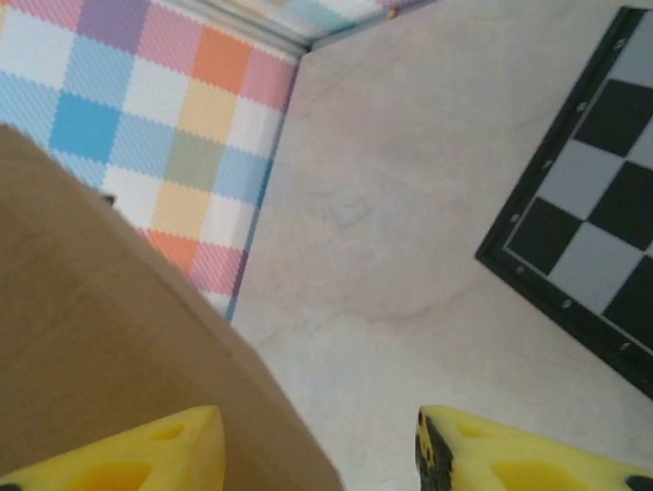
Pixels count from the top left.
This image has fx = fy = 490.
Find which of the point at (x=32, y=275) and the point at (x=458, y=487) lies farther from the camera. point at (x=32, y=275)
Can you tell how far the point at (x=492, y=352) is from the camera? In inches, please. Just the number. 14.6
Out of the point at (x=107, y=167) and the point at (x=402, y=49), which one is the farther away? point at (x=107, y=167)
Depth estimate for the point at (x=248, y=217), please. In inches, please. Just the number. 34.8
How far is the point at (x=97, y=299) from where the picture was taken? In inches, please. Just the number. 4.2
